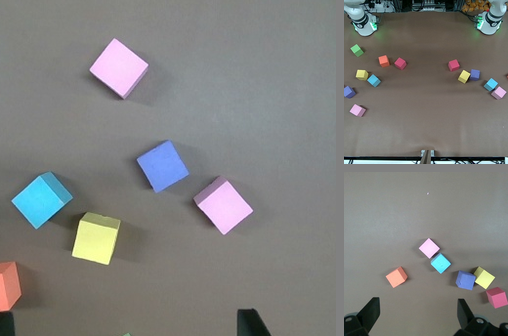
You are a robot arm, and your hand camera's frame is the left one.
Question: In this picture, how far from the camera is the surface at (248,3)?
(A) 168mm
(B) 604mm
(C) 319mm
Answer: (B)

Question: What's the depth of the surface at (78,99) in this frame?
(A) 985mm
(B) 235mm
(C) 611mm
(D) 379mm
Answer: (C)

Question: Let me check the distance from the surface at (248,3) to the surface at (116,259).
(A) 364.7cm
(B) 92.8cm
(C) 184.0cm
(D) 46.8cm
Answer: (D)

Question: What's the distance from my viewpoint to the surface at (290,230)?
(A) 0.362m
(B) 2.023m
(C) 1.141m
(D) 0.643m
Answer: (D)

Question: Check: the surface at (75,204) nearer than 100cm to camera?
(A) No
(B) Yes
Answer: (B)

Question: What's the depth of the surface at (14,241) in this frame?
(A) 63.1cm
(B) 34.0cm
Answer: (A)

